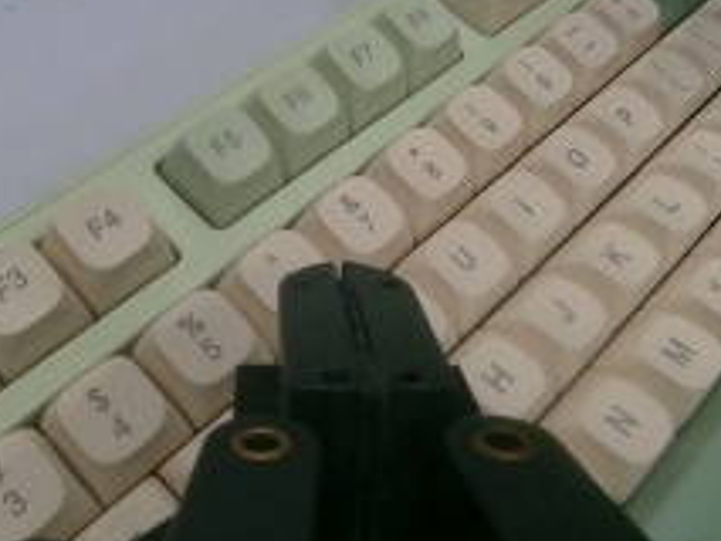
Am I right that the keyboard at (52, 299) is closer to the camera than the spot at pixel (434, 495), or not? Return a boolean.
false
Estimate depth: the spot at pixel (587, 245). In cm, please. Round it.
approximately 15cm
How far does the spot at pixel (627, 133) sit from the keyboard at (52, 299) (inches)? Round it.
approximately 5in
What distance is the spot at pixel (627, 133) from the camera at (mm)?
approximately 166mm
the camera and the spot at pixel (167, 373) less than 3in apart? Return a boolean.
false
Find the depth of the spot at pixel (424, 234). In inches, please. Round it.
approximately 6in
